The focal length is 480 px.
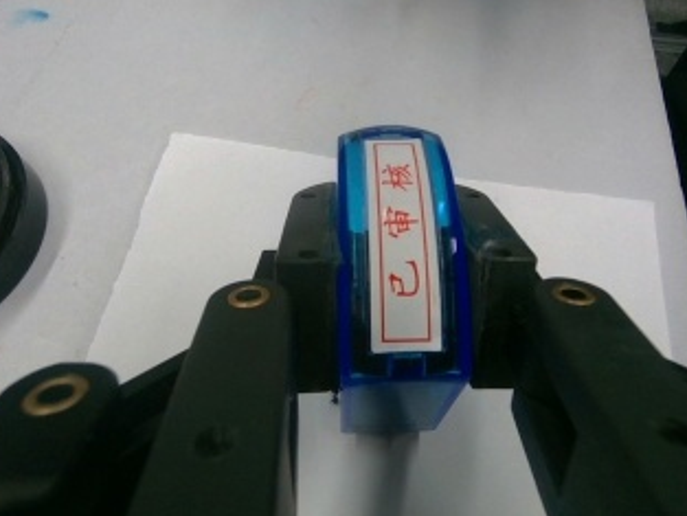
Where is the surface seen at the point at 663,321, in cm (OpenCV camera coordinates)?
(8.6, 1.7, 12.3)

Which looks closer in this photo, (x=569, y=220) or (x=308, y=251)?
(x=308, y=251)

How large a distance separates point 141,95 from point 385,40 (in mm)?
87

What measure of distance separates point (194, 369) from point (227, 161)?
9.7 cm

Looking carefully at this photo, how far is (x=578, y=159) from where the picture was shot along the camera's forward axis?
0.15 meters

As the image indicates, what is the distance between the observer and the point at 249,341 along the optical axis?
0.223 feet

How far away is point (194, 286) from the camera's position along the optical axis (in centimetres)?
12.9

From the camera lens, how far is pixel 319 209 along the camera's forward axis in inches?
3.92

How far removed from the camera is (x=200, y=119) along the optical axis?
0.15 metres

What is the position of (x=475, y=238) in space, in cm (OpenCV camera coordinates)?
(2.4, -0.4, 8.6)

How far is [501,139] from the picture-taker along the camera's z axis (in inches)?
5.94

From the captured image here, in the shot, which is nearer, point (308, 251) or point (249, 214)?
point (308, 251)

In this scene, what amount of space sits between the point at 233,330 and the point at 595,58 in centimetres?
16.6

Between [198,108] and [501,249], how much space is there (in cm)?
11.6

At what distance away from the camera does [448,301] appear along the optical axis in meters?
0.09

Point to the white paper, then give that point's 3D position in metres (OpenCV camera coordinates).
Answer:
(227, 200), at (-0.034, -0.017, 0.141)

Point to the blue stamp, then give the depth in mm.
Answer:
(402, 275), 85 mm

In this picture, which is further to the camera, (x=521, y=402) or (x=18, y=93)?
(x=18, y=93)

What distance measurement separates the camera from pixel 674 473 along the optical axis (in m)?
0.05
